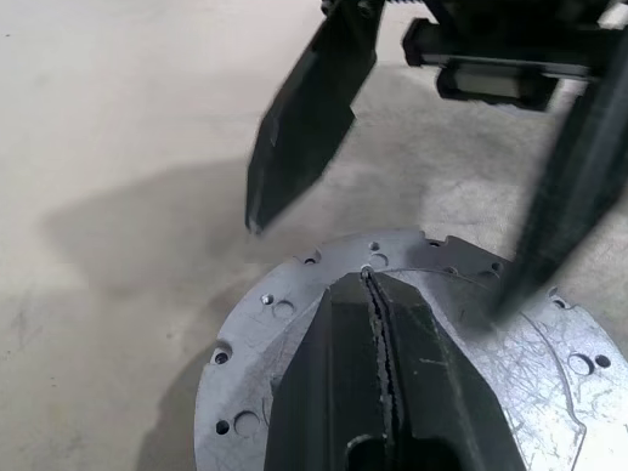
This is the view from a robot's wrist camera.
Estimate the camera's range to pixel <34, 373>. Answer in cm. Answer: 13.2 cm from the camera.
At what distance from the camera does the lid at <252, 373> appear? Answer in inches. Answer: It's 3.9 in away.
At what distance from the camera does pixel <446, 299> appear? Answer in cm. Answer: I'd say 10.7 cm.
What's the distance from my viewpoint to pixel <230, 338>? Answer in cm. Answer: Close to 10.6 cm.
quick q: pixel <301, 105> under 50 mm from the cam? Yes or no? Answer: no
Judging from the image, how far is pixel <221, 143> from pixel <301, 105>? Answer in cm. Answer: Looks like 7.9 cm.
